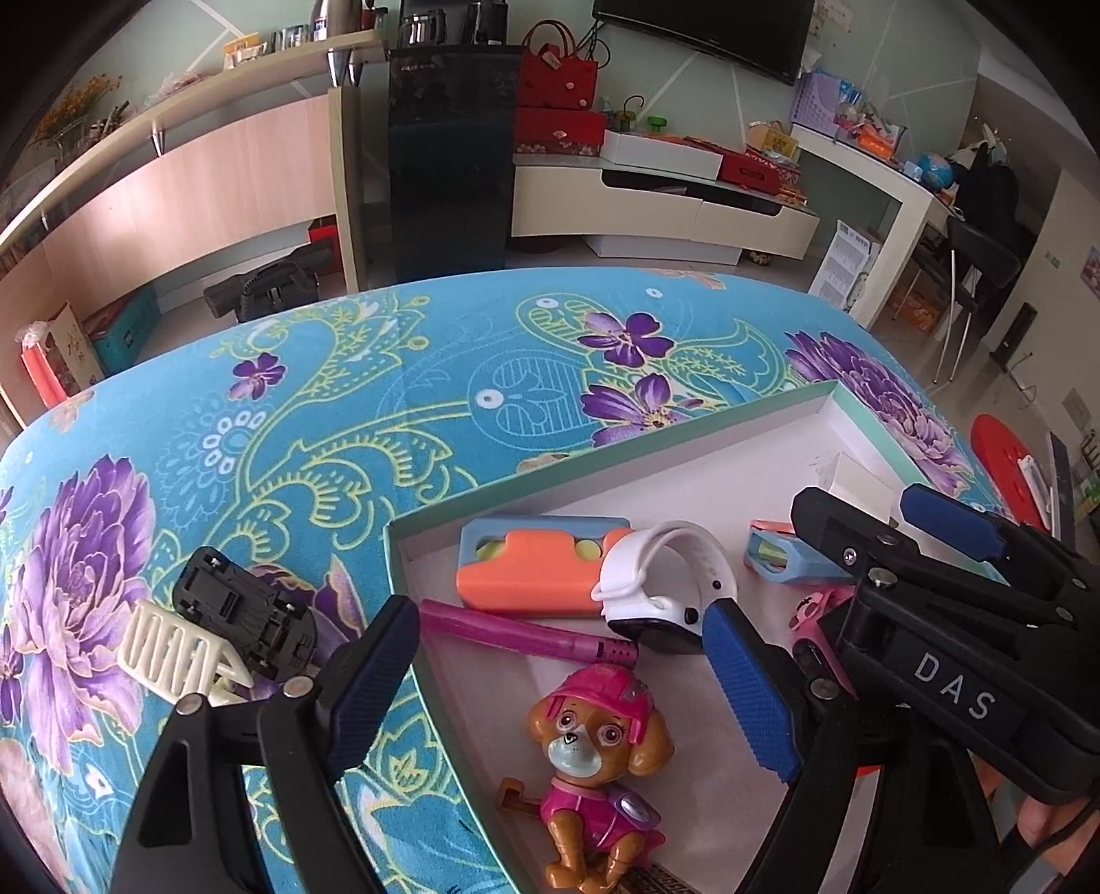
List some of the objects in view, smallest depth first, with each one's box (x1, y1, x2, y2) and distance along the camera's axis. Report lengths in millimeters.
pink puppy toy figure: [498, 664, 674, 894]; 111 mm
white wristwatch: [592, 521, 737, 653]; 126 mm
black plastic part: [173, 547, 318, 682]; 126 mm
orange and blue toy: [456, 515, 632, 617]; 152 mm
shallow white box: [386, 382, 925, 894]; 213 mm
red box: [514, 107, 606, 156]; 945 mm
red box: [308, 216, 344, 276]; 955 mm
shallow white box: [601, 131, 723, 181]; 979 mm
red box: [684, 137, 783, 195]; 1131 mm
shallow white box: [583, 235, 742, 266]; 1261 mm

